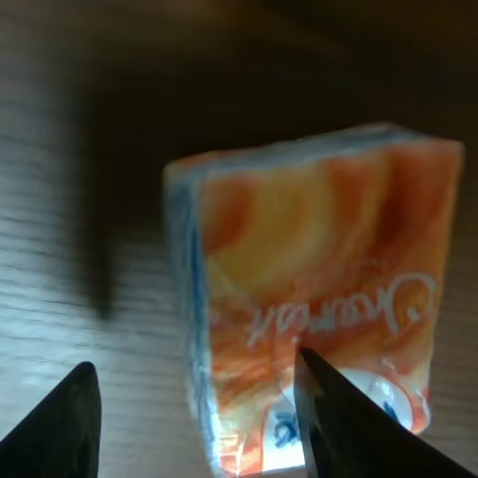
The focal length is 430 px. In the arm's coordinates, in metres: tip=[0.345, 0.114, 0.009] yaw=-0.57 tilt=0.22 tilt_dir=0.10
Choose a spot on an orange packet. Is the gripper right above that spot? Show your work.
Orange packet: pixel (320, 252)
Spot straight below the gripper: (170, 347)
Error right in the picture ≈ 0.031 m
Error up in the picture ≈ 0.031 m
Picture right, in the arm's axes = (cos(yaw), sin(yaw)) = (cos(-0.57), sin(-0.57)) = (0.842, -0.540)
Picture up, in the arm's axes = (-sin(yaw), cos(yaw)) = (0.540, 0.842)
Move = error right · picture right + error up · picture up = 0.031 · (0.842, -0.540) + 0.031 · (0.540, 0.842) = (0.043, 0.009) m
Target = tip + move = (0.345, 0.114) + (0.043, 0.009) = (0.388, 0.123) m
Length of the move = √(0.043² + 0.009²) = 0.044 m
Lined up (within 0.02 m)? 0.044 ≥ 0.02, so no
